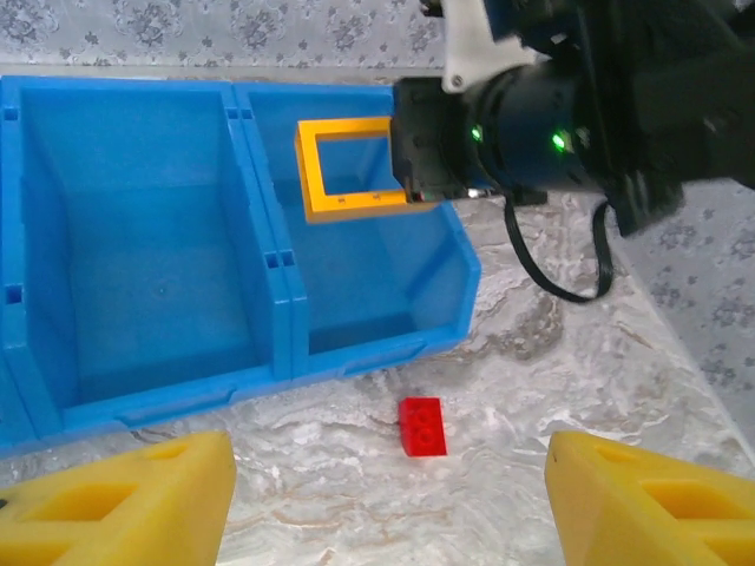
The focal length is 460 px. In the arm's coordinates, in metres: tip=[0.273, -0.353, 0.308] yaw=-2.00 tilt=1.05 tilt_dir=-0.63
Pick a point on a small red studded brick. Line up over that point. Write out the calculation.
Small red studded brick: at (424, 426)
Spot straight below the gripper: (255, 543)
Error right in the image ≈ 0.120 m
Error up in the image ≈ 0.086 m
Image right, in the arm's axes = (cos(yaw), sin(yaw)) = (cos(-2.00), sin(-2.00)) = (-0.416, -0.909)
Image up, in the arm's axes = (-sin(yaw), cos(yaw)) = (0.909, -0.416)
Move = error right · image right + error up · image up = 0.120 · (-0.416, -0.909) + 0.086 · (0.909, -0.416) = (0.028, -0.145) m
New position = tip + move = (0.273, -0.353) + (0.028, -0.145) = (0.301, -0.498) m
Length of the move = √(0.028² + (-0.145)²) = 0.148 m
Lined up before the move (within 0.02 m)? 0.148 ≥ 0.02, so no
